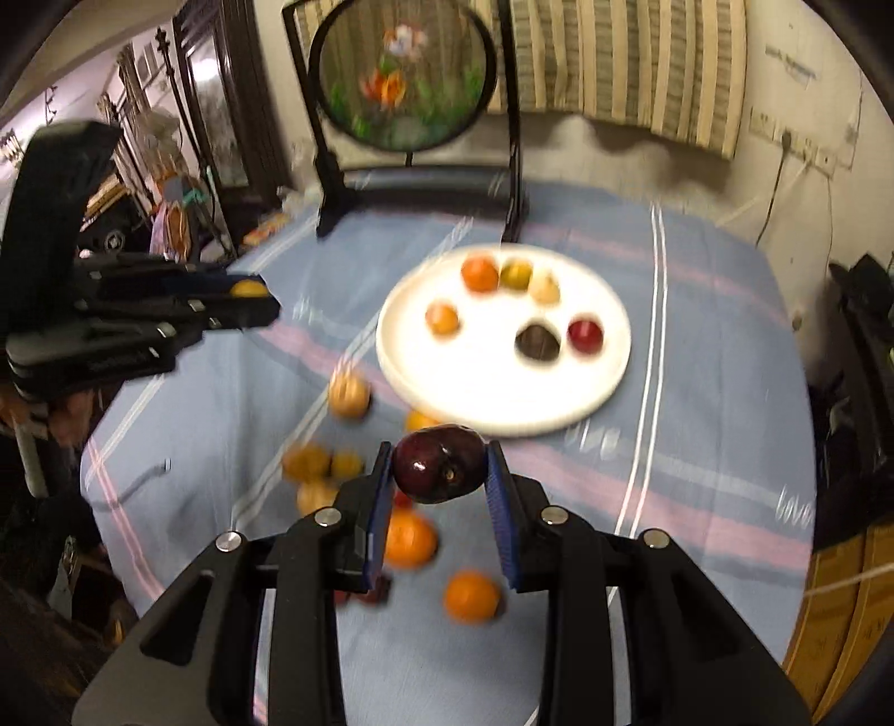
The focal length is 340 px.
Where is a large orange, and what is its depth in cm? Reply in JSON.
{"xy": [479, 271], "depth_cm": 37.5}
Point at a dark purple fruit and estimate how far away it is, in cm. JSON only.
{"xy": [439, 464], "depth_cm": 10.5}
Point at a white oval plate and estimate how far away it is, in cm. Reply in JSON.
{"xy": [470, 379], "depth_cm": 32.8}
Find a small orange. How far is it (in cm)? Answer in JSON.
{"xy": [470, 596], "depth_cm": 18.7}
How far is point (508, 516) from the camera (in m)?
0.079
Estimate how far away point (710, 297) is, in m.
0.339
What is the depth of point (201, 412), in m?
0.349
